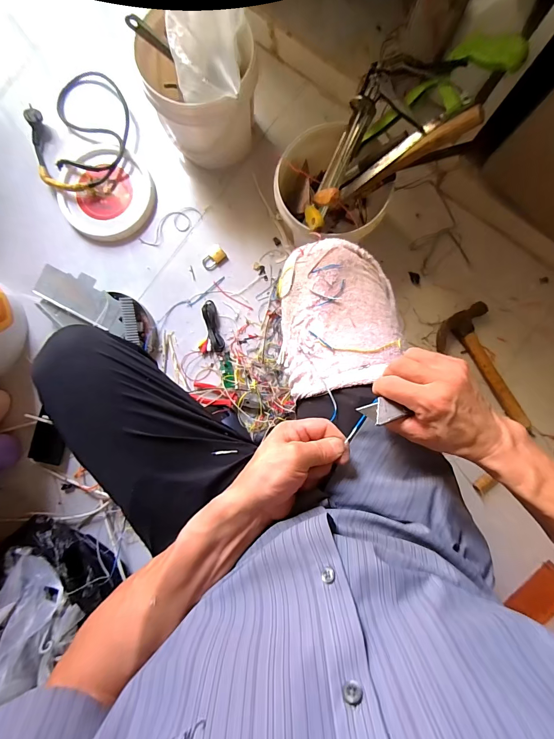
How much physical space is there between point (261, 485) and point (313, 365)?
180 millimetres

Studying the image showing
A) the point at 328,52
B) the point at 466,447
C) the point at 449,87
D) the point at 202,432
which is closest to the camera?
the point at 466,447

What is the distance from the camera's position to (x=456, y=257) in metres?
0.789

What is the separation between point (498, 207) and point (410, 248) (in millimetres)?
189

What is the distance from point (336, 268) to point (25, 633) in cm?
80.9

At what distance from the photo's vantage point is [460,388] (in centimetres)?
31.1

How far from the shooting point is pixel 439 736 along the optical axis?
16.2 cm

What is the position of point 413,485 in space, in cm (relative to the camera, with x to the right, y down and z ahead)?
(14.6, 12.4, 36.0)

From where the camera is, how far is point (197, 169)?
78.8 cm

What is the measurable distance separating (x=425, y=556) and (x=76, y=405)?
1.338 ft

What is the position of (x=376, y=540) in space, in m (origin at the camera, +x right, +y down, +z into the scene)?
(0.089, 0.154, 0.302)

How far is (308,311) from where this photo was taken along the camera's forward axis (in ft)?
1.454

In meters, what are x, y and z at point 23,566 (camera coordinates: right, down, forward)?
(-0.497, 0.386, 0.658)

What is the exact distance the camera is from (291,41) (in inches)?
30.96

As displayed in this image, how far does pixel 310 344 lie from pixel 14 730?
40.9cm

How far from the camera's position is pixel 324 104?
81.9 centimetres

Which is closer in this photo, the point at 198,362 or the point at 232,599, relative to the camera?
the point at 232,599

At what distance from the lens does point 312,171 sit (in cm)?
73.7

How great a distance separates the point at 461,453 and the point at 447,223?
0.662 metres

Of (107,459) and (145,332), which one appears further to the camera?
(145,332)

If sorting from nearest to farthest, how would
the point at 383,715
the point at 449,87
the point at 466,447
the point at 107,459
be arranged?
the point at 383,715 → the point at 466,447 → the point at 107,459 → the point at 449,87

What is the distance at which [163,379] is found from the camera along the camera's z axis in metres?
0.475

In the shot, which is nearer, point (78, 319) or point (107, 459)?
point (107, 459)
